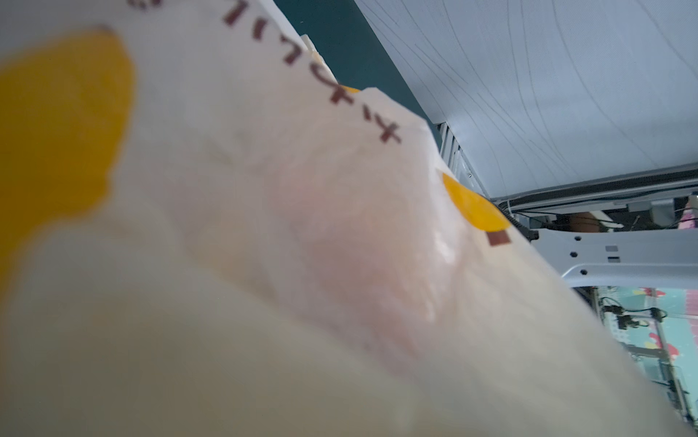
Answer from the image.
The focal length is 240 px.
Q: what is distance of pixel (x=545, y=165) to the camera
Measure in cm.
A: It's about 54.3 cm away.
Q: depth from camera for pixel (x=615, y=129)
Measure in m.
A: Maybe 0.430 m.
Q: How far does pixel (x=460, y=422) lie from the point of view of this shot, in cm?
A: Roughly 7.5 cm from the viewpoint.
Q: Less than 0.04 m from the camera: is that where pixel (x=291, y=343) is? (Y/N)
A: N
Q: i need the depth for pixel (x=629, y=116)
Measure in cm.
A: Maybe 40.6 cm.
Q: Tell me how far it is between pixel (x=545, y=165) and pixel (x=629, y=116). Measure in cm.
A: Best guess: 15.0 cm.
